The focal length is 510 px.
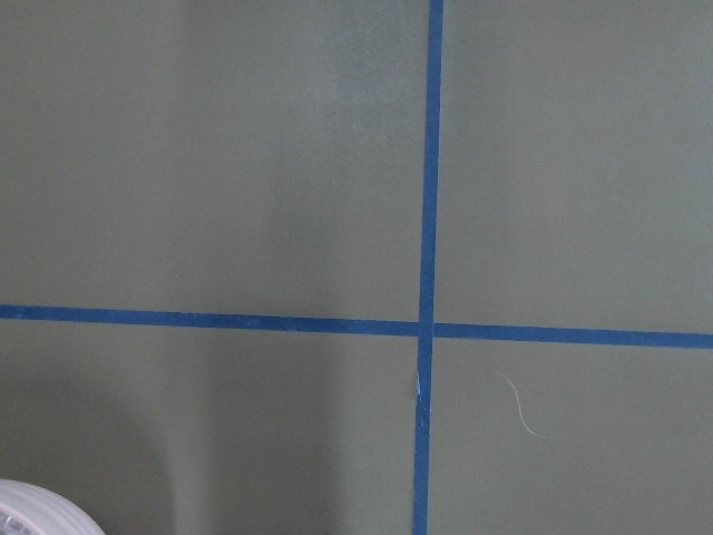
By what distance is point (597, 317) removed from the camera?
0.356 metres

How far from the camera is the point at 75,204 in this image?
0.375 metres

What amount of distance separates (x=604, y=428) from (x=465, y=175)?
19.8cm

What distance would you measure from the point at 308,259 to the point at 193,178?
10.3 centimetres

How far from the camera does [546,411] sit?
0.351 m

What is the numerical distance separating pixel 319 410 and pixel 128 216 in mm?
195

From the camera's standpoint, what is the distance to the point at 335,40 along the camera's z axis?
0.381 m

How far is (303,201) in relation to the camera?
1.215ft

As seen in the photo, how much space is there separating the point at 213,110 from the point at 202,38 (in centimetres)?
5.7

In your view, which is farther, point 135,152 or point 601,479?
point 135,152

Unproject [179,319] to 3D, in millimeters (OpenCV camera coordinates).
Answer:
(-126, 38, 365)

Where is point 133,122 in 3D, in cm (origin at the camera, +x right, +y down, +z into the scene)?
(-16.6, -10.6, 38.0)

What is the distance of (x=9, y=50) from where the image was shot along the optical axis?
38.8 cm

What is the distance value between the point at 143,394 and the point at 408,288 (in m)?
0.200

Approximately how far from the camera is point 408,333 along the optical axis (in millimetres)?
359

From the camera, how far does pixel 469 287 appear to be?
361 mm

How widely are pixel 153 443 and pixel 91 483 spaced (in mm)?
50

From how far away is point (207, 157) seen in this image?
37.5cm

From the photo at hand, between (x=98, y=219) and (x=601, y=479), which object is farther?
(x=98, y=219)

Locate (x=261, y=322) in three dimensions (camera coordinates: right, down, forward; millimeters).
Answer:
(-68, 40, 363)
